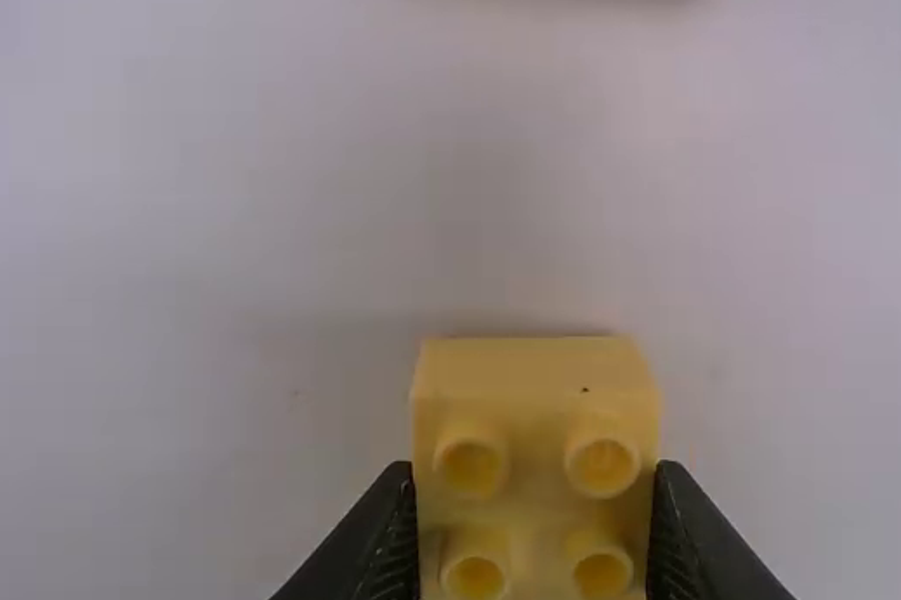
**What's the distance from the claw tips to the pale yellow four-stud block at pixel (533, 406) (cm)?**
2 cm.

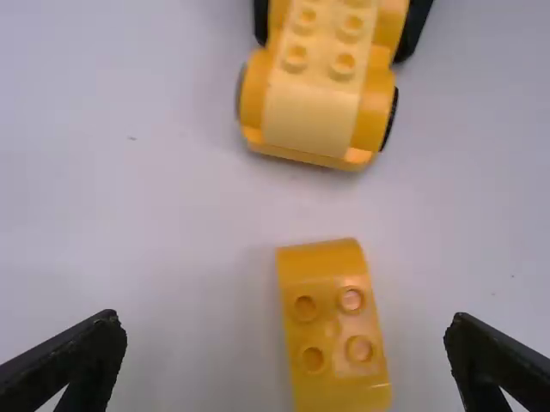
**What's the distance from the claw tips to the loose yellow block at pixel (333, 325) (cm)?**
2 cm.

